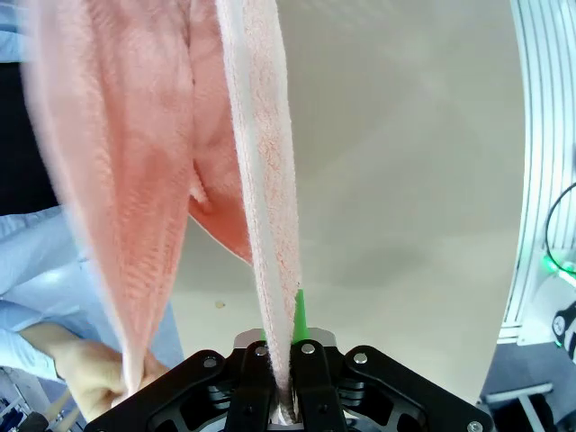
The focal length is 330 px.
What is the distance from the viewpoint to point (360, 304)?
0.500m

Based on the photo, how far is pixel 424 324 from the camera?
1.603 feet

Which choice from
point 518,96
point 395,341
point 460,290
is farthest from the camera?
point 395,341

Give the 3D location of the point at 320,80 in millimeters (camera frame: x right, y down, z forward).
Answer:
(46, -195, 425)

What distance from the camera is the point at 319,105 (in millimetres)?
435

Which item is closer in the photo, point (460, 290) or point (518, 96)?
point (518, 96)

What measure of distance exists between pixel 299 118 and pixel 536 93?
48.6cm

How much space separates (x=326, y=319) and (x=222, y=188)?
0.268 m

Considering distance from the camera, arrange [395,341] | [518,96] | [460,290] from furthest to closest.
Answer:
[395,341]
[460,290]
[518,96]

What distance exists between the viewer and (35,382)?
2264 millimetres

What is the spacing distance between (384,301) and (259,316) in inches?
8.27

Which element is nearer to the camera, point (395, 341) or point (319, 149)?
point (319, 149)

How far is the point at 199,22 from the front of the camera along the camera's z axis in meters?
0.410

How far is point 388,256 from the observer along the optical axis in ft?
1.548

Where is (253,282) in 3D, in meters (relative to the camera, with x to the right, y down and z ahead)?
(-0.056, 0.100, 0.526)

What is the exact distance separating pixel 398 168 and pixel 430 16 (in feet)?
0.761

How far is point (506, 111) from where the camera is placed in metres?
0.381

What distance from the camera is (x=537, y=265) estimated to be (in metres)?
0.557

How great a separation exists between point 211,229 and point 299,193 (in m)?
0.149

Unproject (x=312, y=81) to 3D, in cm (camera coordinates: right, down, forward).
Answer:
(3.5, -19.5, 42.7)

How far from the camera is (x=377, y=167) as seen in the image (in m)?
0.442

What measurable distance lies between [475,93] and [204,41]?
1.294ft

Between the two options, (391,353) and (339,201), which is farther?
(391,353)
